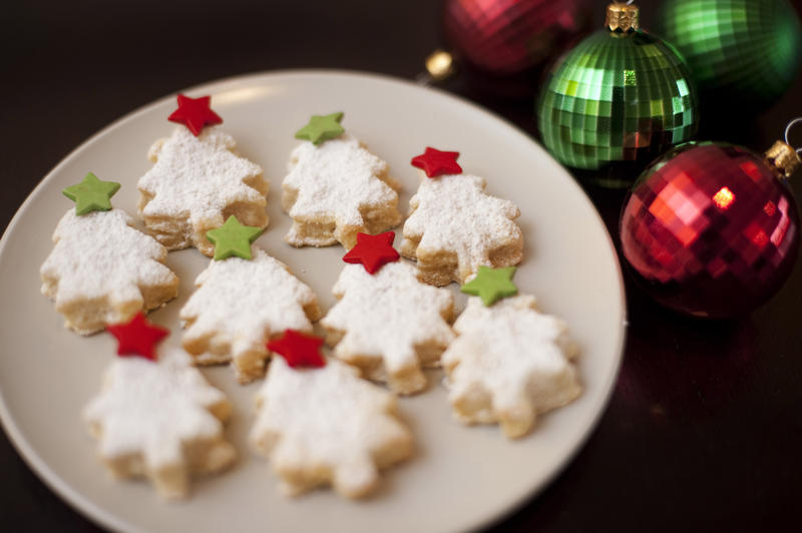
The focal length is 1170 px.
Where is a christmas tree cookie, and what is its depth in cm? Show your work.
Location: (325, 424)
Endpoints: (267, 378), (381, 468)
Span in pixels = sqrt((381 - 267)**2 + (468 - 378)**2) = 145 px
True span ~ 4.9 cm
Depth = focal length * true span / span in pixels = 1170 * 4.9 / 145 = 39.5 cm
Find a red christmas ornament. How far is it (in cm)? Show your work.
Location: (712, 228)
Endpoints: (640, 281), (798, 160)
Span in pixels = sqrt((798 - 640)**2 + (281 - 160)**2) = 199 px
True span ~ 7.2 cm
Depth = focal length * true span / span in pixels = 1170 * 7.2 / 199 = 42.3 cm
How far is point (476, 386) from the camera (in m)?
0.40
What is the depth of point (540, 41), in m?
0.53
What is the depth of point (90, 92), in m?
0.58
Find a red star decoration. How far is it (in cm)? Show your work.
Location: (137, 337)
Endpoints: (108, 332), (163, 338)
Span in pixels = sqrt((163 - 108)**2 + (338 - 332)**2) = 55 px
True span ~ 1.9 cm
Depth = focal length * true span / span in pixels = 1170 * 1.9 / 55 = 40.4 cm
